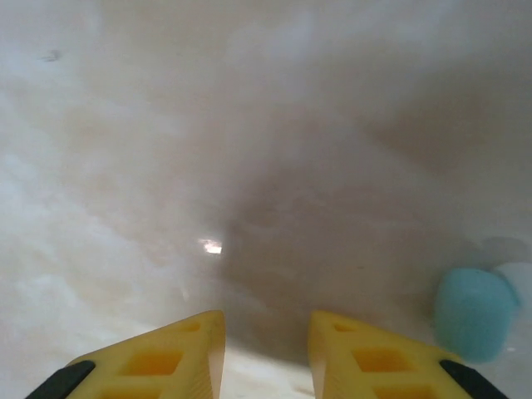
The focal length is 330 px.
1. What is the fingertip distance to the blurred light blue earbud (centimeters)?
about 5.1cm
